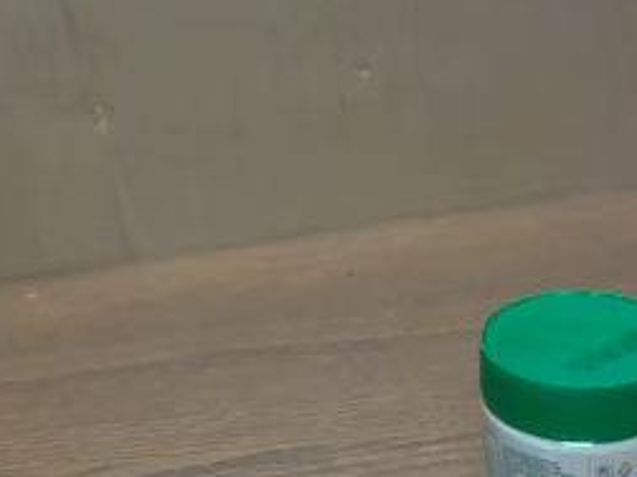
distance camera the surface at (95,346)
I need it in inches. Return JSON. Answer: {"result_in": 20.7}
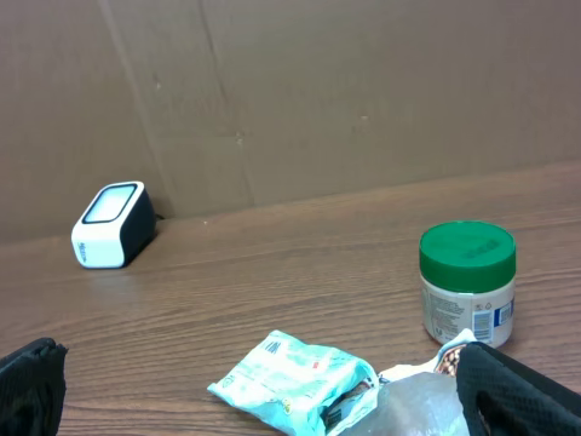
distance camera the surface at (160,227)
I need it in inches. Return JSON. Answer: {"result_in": 26.2}
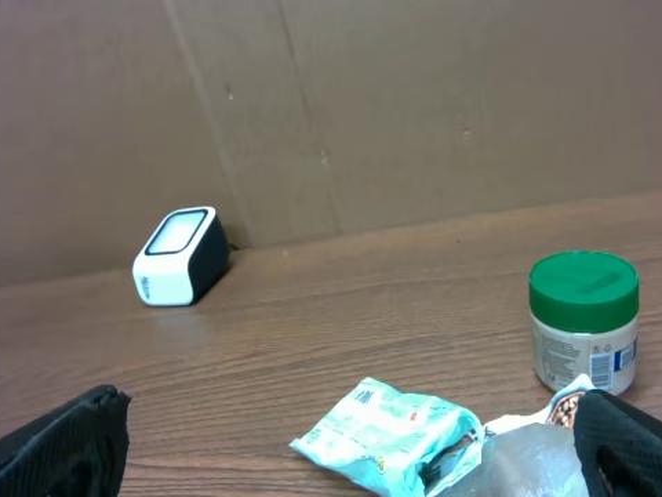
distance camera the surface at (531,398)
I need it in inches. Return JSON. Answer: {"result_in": 12.2}
